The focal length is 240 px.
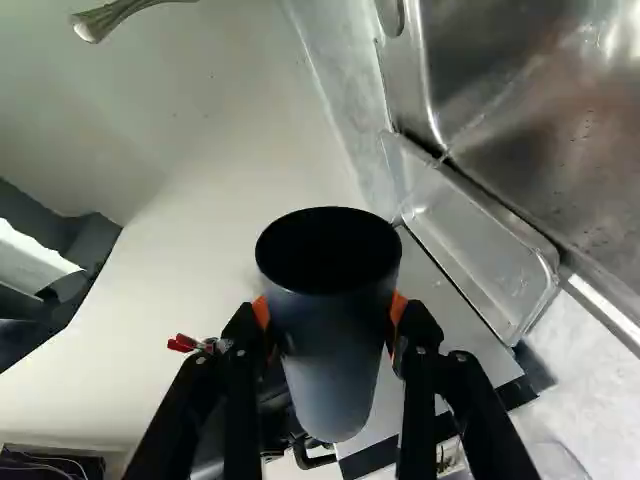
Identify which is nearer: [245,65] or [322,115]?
[245,65]

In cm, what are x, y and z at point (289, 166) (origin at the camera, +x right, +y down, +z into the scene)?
(-7.5, -15.7, 45.8)

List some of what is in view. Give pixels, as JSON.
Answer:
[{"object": "clear tray", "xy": [480, 255]}, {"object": "dark cup", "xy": [335, 350]}]

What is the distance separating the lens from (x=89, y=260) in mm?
351

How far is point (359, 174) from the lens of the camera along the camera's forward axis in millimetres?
481

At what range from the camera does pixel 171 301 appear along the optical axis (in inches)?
24.07

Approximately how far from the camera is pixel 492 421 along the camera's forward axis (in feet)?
0.295

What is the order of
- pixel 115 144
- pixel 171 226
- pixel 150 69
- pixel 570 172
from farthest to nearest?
pixel 171 226 → pixel 115 144 → pixel 150 69 → pixel 570 172

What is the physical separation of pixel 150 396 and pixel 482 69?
1.348 metres

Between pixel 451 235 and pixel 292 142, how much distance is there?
32.7cm

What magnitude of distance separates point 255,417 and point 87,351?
0.887 m

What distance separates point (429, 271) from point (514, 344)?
0.569 feet

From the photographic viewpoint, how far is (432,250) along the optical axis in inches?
18.72

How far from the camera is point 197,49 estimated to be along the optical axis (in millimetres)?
312

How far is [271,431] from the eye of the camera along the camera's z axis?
56.1 cm

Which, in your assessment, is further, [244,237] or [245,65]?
[244,237]

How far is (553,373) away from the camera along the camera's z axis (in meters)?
0.306

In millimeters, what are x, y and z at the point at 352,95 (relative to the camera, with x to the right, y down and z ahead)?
(38, -243, 376)
